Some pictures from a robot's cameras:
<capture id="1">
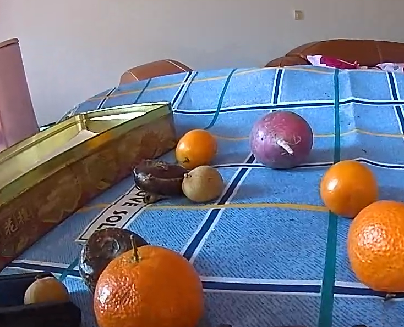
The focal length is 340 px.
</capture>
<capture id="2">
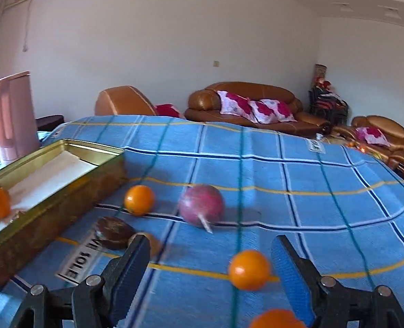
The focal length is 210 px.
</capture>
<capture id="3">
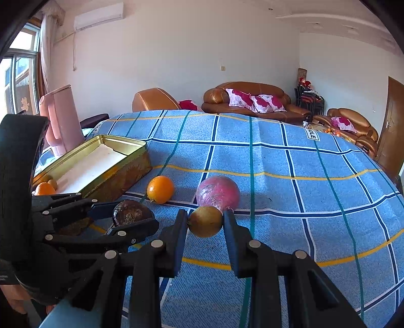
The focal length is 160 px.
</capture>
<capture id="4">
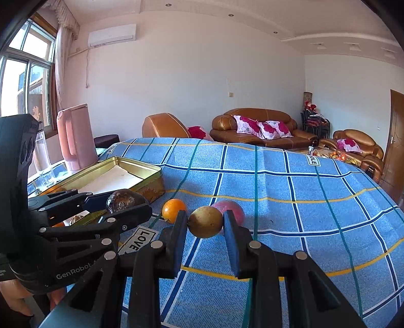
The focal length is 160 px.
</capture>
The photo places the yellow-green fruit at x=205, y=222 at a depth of 11 cm.
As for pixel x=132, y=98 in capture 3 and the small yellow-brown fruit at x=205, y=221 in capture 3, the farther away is pixel x=132, y=98 in capture 3.
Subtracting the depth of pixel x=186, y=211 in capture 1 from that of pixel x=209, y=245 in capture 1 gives -5 cm.
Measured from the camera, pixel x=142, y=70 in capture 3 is 195 cm away.
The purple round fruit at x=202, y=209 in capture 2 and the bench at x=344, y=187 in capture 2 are 26 cm apart.
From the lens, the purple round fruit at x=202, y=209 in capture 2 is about 22 cm away.
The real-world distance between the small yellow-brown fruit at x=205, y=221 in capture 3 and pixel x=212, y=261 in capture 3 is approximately 6 cm.
